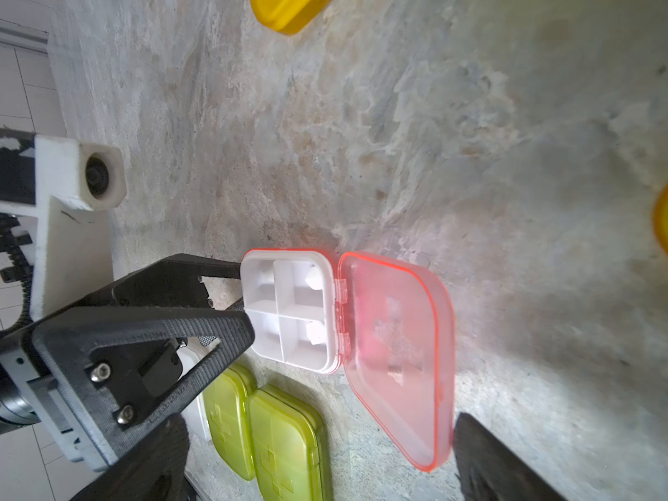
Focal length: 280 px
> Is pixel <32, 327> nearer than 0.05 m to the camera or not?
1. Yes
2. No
2.
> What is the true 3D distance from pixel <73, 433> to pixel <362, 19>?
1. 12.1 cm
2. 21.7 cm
2.
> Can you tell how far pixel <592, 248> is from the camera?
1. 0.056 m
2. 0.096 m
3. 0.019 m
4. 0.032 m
2.
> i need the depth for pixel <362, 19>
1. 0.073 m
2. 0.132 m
2.
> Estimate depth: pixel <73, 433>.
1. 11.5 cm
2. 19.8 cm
1.
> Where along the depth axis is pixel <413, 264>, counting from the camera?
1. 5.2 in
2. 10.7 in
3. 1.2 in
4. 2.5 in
1.
